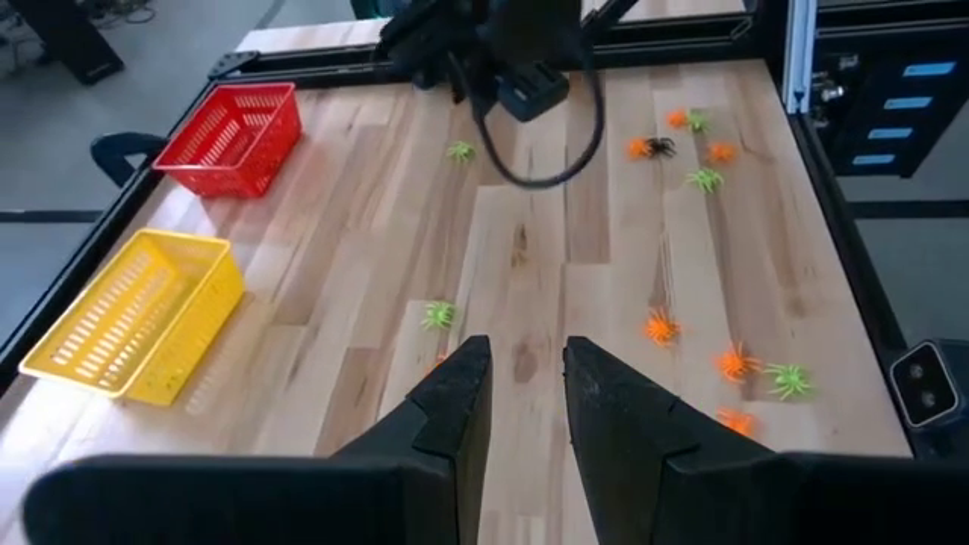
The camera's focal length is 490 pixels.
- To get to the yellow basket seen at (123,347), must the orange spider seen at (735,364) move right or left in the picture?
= left
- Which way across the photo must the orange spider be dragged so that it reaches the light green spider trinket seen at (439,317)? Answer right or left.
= left
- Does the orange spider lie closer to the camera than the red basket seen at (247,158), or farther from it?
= closer
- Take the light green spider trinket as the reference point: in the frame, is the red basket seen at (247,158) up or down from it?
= up
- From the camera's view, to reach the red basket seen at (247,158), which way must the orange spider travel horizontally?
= left
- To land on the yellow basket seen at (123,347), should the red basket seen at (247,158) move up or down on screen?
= down
